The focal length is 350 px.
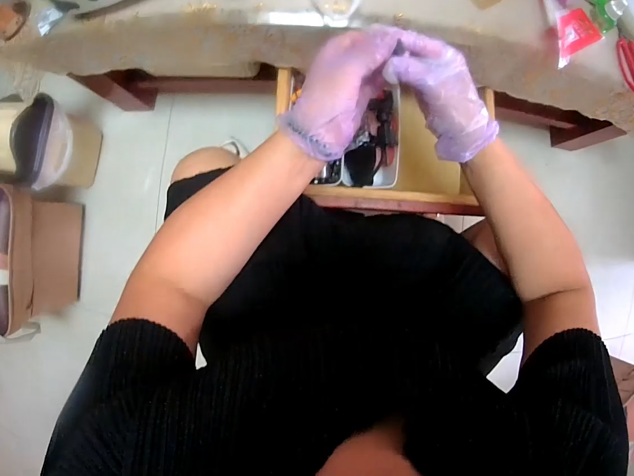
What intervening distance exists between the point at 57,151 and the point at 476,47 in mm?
843

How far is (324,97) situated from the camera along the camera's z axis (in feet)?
0.90

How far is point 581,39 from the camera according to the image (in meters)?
0.33

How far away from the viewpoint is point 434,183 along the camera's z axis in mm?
647

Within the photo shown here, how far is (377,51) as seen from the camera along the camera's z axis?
0.27 metres

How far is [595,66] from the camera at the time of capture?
350 millimetres

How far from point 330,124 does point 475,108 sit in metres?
0.14

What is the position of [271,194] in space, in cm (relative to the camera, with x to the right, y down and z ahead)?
(-4.0, -3.9, 30.8)

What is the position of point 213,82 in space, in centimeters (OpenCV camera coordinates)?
(-28.0, -41.9, 84.8)

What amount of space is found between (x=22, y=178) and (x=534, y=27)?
0.95 meters

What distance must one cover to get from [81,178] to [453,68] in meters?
0.96

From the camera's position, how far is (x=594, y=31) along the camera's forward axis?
1.096ft

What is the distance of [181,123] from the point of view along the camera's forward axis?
2.768 ft

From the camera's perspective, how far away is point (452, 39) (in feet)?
1.17

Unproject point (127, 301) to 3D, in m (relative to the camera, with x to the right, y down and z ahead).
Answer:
(-0.175, 0.063, 0.287)

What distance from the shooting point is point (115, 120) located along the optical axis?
0.82 m
